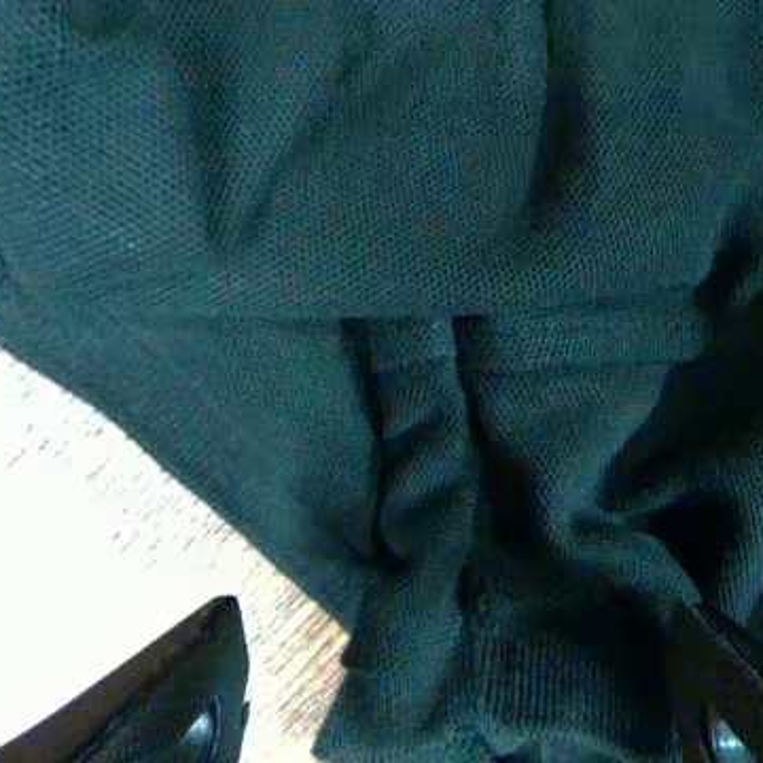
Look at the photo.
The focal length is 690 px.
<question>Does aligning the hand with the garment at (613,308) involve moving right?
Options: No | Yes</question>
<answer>Yes</answer>
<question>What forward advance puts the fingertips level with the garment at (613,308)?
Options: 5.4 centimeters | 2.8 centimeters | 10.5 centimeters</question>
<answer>2.8 centimeters</answer>
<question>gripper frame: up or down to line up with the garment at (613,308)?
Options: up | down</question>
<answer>up</answer>
